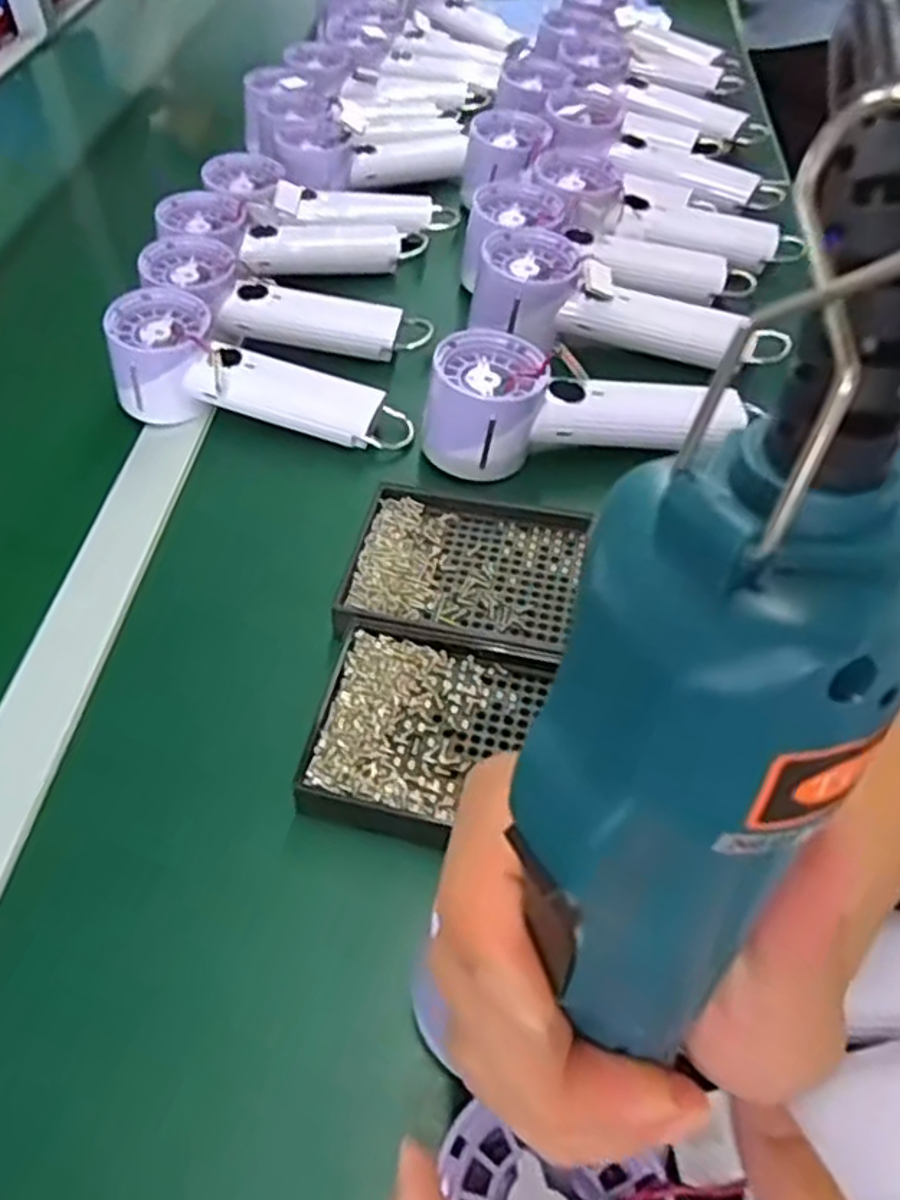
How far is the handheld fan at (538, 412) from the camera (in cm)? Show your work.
Edge pixels: (429, 374), (743, 428)
Real span ≈ 17.9 cm
Span in the image = sqrt((743 - 429)^2 + (428 - 374)^2) = 319 px
Focal length ≈ 860 px
Distance = focal length * real span / span in the image = 860 * 17.9 / 319 = 48.3 cm
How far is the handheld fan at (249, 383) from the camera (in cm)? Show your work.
Edge pixels: (115, 389), (412, 422)
Real span ≈ 18.7 cm
Span in the image = sqrt((412 - 115)^2 + (422 - 389)^2) = 299 px
Distance = focal length * real span / span in the image = 860 * 18.7 / 299 = 53.8 cm
